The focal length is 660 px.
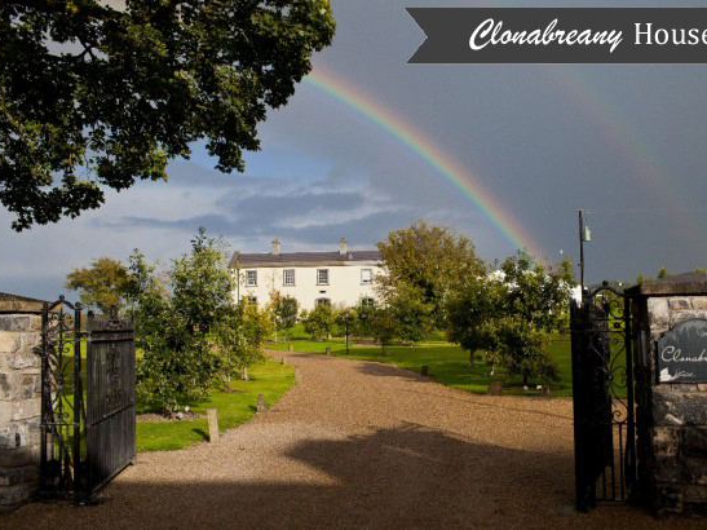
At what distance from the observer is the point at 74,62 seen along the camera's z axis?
1504 centimetres

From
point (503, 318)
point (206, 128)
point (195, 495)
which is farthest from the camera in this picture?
point (503, 318)

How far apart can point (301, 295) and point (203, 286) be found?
186ft

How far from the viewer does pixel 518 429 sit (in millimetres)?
13904

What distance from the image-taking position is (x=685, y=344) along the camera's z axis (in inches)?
285

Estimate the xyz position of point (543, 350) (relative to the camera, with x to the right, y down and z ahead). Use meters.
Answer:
(5.73, 2.59, 19.75)

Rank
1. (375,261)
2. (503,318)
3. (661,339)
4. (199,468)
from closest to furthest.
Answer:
(661,339) < (199,468) < (503,318) < (375,261)

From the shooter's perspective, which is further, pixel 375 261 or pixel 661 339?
pixel 375 261

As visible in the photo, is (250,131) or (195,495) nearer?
(195,495)

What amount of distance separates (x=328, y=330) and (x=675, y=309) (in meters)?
45.3

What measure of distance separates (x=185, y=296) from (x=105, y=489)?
24.0 ft

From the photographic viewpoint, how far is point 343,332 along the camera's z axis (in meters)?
54.4

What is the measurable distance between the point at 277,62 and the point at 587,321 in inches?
376

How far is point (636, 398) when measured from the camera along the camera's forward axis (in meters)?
8.04

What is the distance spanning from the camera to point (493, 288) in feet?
69.3

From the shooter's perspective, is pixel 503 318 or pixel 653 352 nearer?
pixel 653 352

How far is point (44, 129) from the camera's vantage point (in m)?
15.3

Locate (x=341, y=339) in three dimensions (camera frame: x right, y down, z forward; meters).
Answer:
(-0.97, 6.23, 55.15)

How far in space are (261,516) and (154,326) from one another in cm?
918

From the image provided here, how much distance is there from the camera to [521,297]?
799 inches

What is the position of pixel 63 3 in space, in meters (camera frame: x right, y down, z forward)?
(-5.76, -5.21, 13.20)

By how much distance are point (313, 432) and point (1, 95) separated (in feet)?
33.4

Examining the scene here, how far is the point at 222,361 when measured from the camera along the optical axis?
54.2 feet
